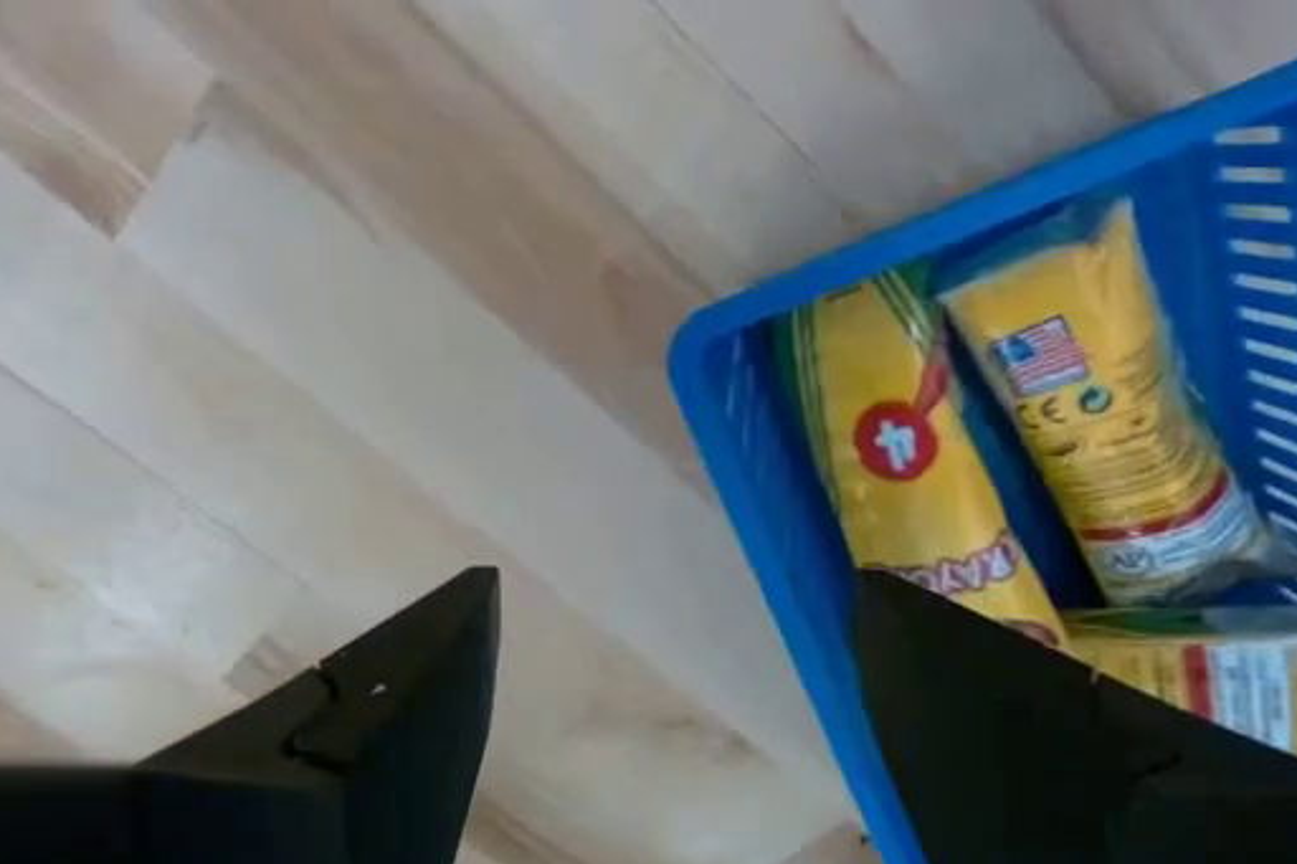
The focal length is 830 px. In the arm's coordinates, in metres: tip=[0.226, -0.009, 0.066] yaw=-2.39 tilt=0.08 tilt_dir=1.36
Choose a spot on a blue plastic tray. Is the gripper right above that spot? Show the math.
Blue plastic tray: at (1265, 173)
Going straight down, the gripper lands at: (671, 402)
Error right in the image ≈ 0.097 m
Error up in the image ≈ 0.051 m
Image right, in the arm's axes = (cos(yaw), sin(yaw)) = (cos(-2.39), sin(-2.39)) = (-0.731, -0.683)
Image up, in the arm's axes = (-sin(yaw), cos(yaw)) = (0.683, -0.731)
Move = error right * image right + error up * image up = 0.097 * (-0.731, -0.683) + 0.051 * (0.683, -0.731) = (-0.036, -0.104) m
Target = tip + move = (0.226, -0.009) + (-0.036, -0.104) = (0.190, -0.113) m
Distance to move = sqrt((-0.036)^2 + (-0.104)^2) = 0.110 m
Lined up (within 0.02 m)? 0.110 >= 0.02, so no
